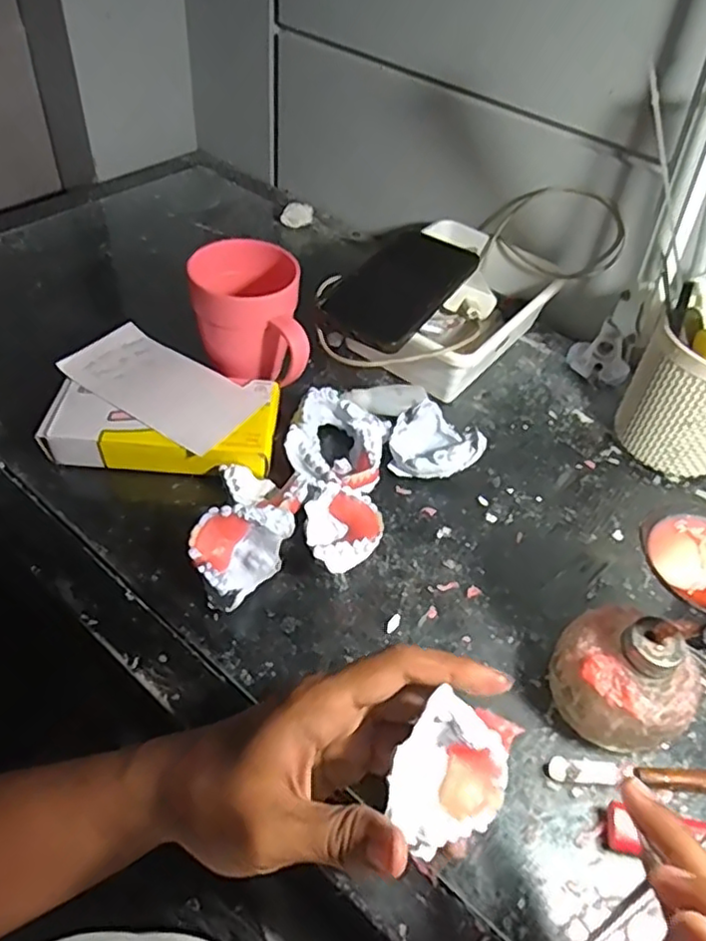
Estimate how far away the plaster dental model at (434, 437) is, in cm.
49.3
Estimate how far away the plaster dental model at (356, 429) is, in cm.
47.8
